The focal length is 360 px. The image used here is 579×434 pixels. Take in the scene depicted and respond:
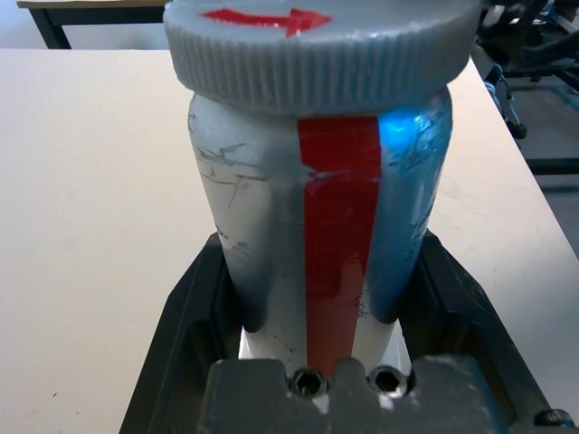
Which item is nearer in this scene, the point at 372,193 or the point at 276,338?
the point at 372,193

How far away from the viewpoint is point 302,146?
0.063 metres

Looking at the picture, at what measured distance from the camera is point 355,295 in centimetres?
8.9

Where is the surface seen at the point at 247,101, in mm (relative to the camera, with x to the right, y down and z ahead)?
(-8, -20, 61)

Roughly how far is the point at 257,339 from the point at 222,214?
0.161 ft

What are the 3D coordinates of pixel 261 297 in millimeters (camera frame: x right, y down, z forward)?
(-8, 21, 94)

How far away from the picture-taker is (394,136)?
64 mm

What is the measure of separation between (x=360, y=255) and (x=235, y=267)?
3.3 centimetres

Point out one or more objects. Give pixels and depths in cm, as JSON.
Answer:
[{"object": "bottle", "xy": [325, 226], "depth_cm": 7.2}]

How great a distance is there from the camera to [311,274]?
0.082 m

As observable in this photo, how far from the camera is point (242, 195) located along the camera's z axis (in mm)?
72

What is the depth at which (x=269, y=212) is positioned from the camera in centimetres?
7.2

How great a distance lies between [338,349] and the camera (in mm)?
104

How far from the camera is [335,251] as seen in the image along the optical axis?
7.7cm

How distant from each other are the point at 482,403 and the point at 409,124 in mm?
50

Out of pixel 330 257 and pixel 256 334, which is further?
pixel 256 334

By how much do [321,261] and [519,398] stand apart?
46 millimetres

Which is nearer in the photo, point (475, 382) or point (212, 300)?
point (475, 382)
